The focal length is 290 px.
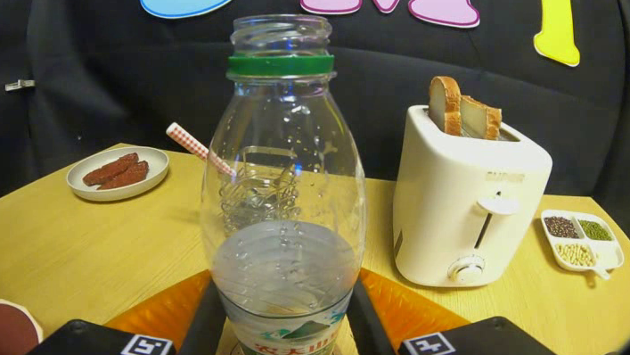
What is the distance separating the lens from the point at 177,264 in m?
0.263

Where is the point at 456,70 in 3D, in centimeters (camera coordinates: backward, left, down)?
(-45.7, -26.5, -21.8)

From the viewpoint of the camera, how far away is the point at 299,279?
9.4 cm

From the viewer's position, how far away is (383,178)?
0.571 metres

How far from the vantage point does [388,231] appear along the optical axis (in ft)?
1.134

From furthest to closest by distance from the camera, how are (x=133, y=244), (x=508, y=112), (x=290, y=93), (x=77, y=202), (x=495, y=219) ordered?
1. (x=508, y=112)
2. (x=77, y=202)
3. (x=133, y=244)
4. (x=495, y=219)
5. (x=290, y=93)

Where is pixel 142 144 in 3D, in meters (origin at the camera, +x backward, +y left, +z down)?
(-0.671, 0.455, -0.093)

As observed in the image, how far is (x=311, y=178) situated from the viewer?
8.5 cm

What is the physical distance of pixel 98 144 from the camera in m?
0.689

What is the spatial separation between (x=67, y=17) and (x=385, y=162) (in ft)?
3.333

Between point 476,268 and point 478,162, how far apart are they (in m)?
0.109

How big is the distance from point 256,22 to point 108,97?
799 mm

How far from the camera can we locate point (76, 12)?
498 millimetres

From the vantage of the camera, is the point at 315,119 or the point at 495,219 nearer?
the point at 315,119

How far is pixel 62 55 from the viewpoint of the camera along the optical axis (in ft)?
1.805

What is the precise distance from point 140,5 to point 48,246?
0.622 meters

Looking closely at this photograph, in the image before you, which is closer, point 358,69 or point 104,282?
point 104,282

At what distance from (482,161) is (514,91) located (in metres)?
0.418

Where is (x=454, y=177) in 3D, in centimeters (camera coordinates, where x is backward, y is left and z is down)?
(-19.7, -10.2, 0.1)

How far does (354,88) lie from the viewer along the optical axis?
1.656 ft

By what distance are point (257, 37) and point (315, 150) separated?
42 mm

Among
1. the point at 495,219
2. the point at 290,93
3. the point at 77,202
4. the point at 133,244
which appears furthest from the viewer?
the point at 77,202

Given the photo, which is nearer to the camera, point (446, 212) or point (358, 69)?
point (446, 212)
